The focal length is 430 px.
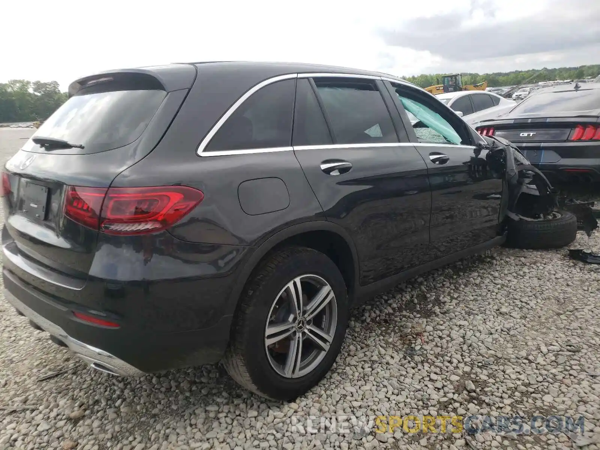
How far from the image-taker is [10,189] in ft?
7.64

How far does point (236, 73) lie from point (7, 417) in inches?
86.5

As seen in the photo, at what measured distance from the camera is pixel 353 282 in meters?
2.67

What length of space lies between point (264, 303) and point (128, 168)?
0.87 metres

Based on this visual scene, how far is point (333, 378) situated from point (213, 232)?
4.14 feet

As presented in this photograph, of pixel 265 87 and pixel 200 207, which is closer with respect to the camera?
pixel 200 207

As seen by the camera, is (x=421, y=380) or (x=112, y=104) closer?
(x=112, y=104)

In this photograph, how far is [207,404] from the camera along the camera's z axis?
2.38 m

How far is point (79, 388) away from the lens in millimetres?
2529

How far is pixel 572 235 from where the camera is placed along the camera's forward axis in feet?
15.1

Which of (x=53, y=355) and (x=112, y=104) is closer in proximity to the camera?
(x=112, y=104)

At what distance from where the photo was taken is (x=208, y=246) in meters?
1.87

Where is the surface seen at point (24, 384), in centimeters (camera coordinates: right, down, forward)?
(-165, 95, 257)

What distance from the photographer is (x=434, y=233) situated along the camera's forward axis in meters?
3.19

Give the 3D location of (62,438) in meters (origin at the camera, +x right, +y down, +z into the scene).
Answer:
(-1.20, 1.07, 2.16)

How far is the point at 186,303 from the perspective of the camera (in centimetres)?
186

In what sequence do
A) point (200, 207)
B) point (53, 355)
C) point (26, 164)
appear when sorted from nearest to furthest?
point (200, 207) → point (26, 164) → point (53, 355)

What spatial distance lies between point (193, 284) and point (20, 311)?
108cm

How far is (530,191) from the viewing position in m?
4.57

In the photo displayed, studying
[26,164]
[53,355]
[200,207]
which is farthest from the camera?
[53,355]

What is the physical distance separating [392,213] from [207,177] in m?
1.33

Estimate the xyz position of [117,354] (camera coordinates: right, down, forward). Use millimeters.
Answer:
(-781, 554, 1847)

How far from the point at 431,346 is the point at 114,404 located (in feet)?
6.51
